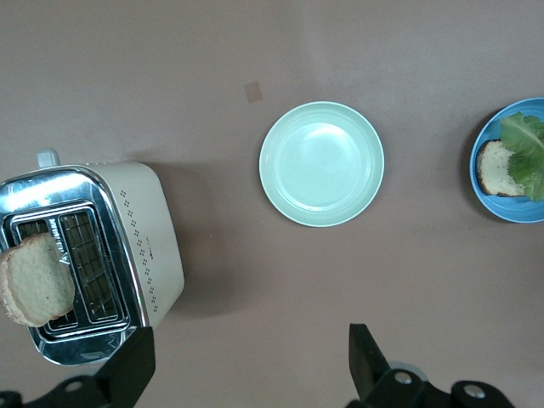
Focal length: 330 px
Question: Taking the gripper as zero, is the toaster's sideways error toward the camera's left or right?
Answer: Left.

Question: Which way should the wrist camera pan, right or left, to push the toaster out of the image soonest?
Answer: Right.

